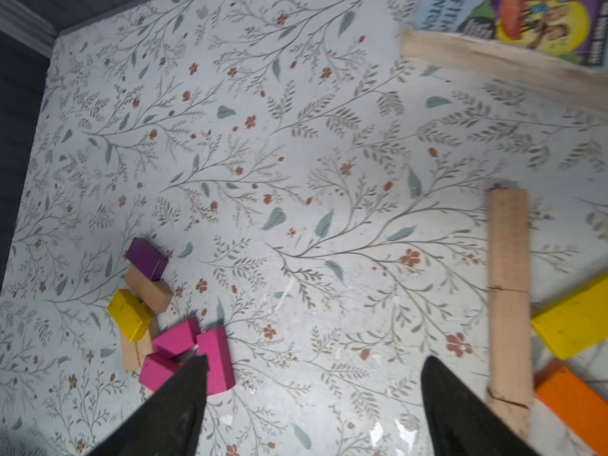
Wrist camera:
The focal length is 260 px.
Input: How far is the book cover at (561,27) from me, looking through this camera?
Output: about 19.2cm
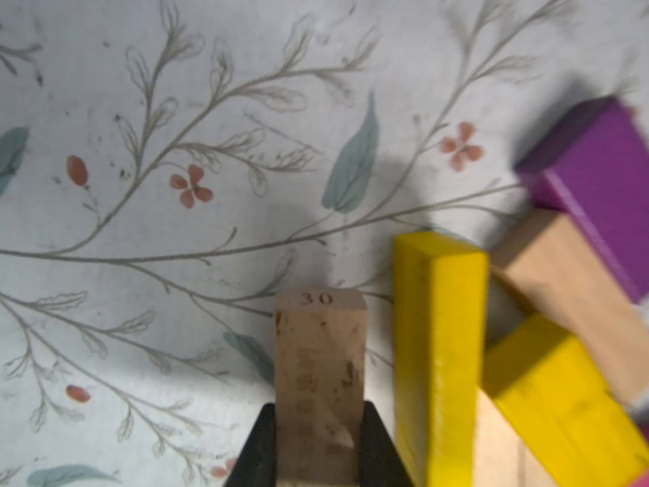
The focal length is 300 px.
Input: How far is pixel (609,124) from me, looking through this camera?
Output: about 8.8cm
